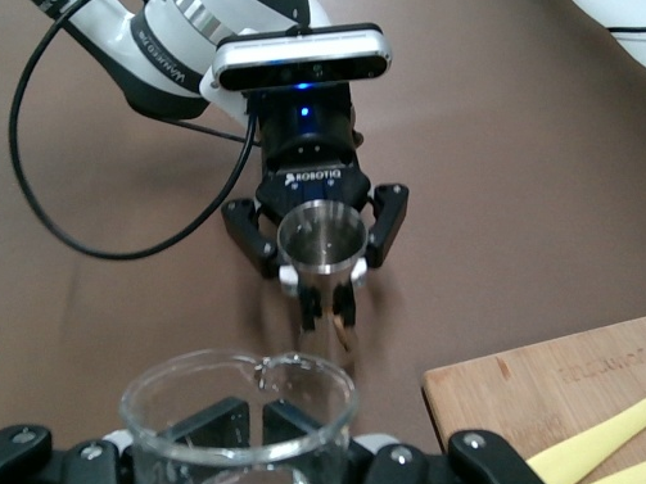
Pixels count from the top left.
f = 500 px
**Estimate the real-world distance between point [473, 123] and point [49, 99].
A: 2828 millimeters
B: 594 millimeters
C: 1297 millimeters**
B

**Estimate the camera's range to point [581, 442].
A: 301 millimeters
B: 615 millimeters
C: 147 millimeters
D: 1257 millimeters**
A

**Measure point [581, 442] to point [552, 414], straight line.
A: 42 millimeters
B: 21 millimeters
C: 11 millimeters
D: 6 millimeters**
B

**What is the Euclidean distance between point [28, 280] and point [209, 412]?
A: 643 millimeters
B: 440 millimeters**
B

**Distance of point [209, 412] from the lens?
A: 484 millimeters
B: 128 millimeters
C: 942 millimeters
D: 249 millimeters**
B

